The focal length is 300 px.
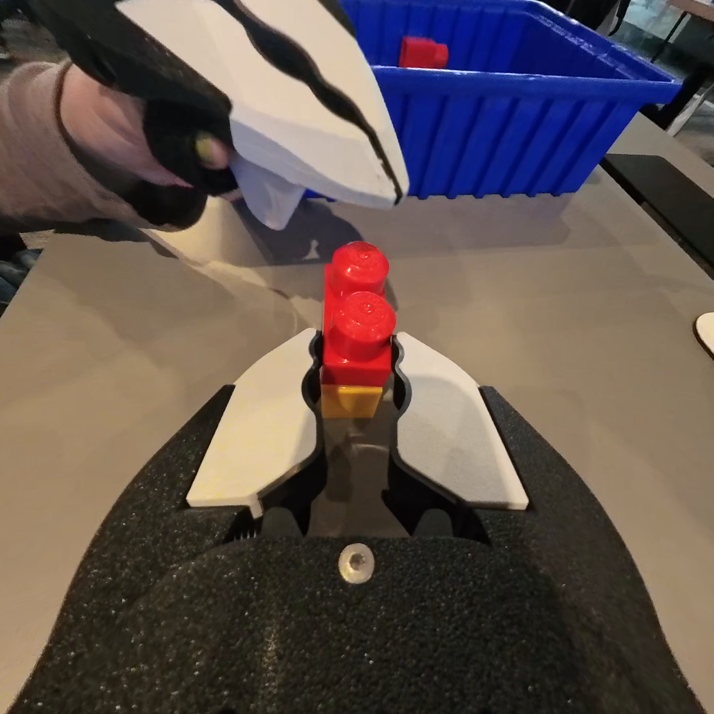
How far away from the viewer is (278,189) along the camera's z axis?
0.118m

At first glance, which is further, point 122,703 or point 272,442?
point 272,442

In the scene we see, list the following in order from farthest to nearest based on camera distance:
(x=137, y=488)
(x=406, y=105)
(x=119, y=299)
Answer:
(x=406, y=105), (x=119, y=299), (x=137, y=488)

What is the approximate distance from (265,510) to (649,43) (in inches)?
230.13

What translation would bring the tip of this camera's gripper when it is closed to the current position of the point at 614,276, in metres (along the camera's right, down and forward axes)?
(0.236, -0.063, 0.131)

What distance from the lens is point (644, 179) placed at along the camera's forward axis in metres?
0.376

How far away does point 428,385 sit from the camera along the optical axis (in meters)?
0.093

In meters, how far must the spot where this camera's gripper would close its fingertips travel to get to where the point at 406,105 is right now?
0.216

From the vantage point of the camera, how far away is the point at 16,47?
2.162 metres

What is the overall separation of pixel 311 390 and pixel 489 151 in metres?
0.313

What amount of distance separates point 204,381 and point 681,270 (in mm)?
431

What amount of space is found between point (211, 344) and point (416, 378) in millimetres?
158

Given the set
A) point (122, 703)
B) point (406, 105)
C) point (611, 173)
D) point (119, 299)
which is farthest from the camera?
point (611, 173)

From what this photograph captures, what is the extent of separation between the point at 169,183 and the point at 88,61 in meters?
0.085

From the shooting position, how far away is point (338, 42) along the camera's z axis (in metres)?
0.104

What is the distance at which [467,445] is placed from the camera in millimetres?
73

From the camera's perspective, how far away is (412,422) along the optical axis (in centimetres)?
8.0

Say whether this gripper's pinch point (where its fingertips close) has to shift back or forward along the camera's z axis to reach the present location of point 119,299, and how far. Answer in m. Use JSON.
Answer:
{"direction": "forward", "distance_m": 0.070}

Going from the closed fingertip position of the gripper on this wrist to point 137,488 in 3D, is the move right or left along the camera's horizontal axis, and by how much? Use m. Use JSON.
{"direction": "left", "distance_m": 0.046}

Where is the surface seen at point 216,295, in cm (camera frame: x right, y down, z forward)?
(-10.4, -4.5, 22.3)

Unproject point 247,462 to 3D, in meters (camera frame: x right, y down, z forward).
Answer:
(-0.025, 0.024, 0.069)

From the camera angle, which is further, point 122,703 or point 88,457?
point 88,457

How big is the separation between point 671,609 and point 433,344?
0.179 m

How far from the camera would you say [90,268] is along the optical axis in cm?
22.6

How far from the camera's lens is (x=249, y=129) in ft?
0.298

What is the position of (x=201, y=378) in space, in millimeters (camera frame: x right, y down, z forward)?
(-98, 13, 188)

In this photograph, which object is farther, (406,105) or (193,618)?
(406,105)
